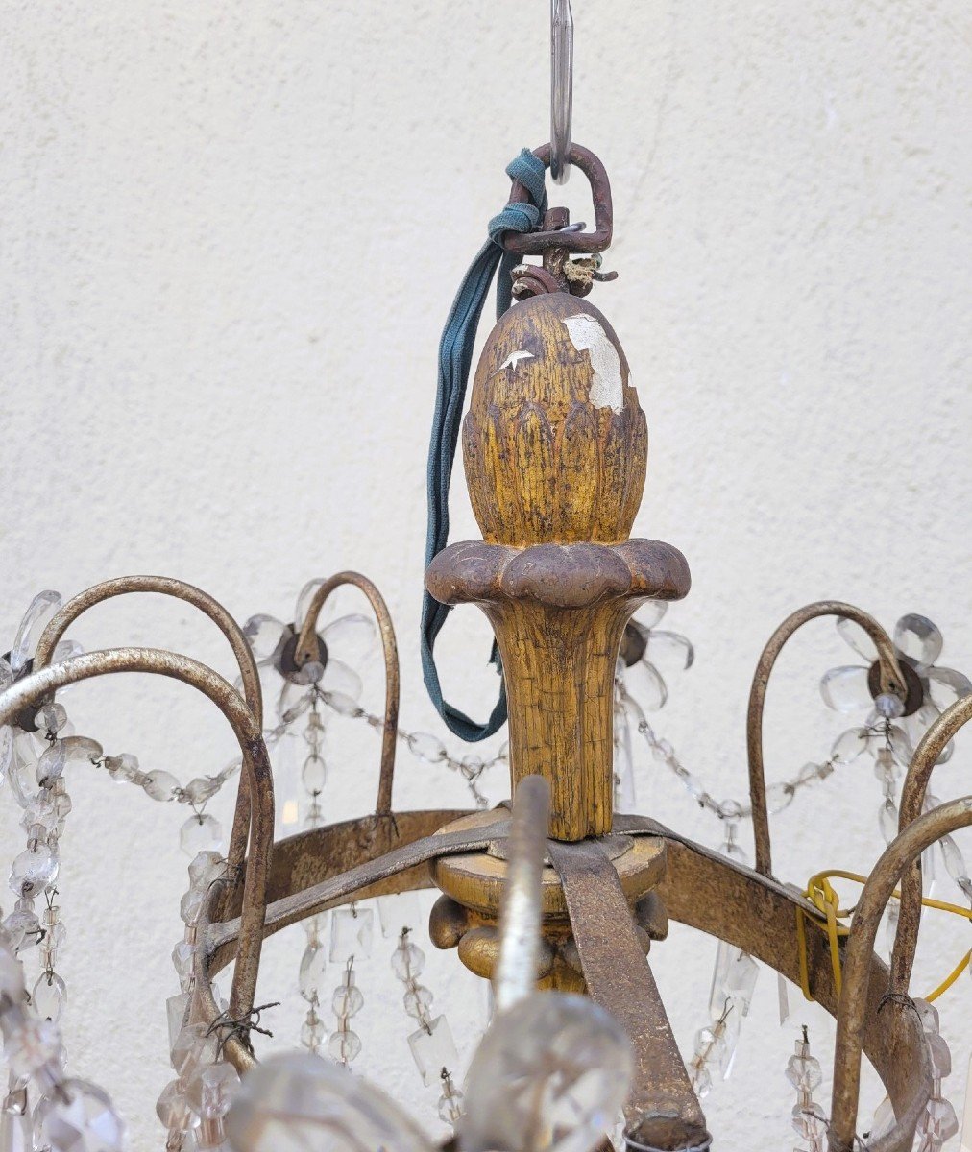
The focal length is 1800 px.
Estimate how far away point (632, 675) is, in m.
0.89
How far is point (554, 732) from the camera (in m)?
0.69
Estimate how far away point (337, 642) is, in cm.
89.5
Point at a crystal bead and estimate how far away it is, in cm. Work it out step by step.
Location: (33, 627)
Endpoints: (11, 669), (51, 591)
Span in the image = √((51 - 11)² + (669 - 591)²) = 88 px
Actual span ≈ 3.5 cm
Depth = focal length × actual span / span in the image = 1800 × 3.5 / 88 = 71.6 cm
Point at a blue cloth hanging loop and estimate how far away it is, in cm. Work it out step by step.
Location: (453, 416)
Endpoints: (444, 720), (527, 149)
Span in the image = √((527 - 444)² + (720 - 149)²) = 577 px
Actual span ≈ 24.0 cm
Depth = focal length × actual span / span in the image = 1800 × 24.0 / 577 = 74.9 cm
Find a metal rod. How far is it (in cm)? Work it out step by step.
Location: (216, 617)
Endpoints: (109, 581), (246, 852)
Span in the image = √((246 - 109)² + (852 - 581)²) = 304 px
Actual span ≈ 12.8 cm
Depth = focal length × actual span / span in the image = 1800 × 12.8 / 304 = 75.8 cm
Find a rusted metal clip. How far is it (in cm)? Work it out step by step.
Location: (558, 231)
Endpoints: (533, 254), (603, 165)
Span in the image = √((603 - 533)² + (254 - 165)²) = 113 px
Actual span ≈ 4.5 cm
Depth = focal length × actual span / span in the image = 1800 × 4.5 / 113 = 71.7 cm
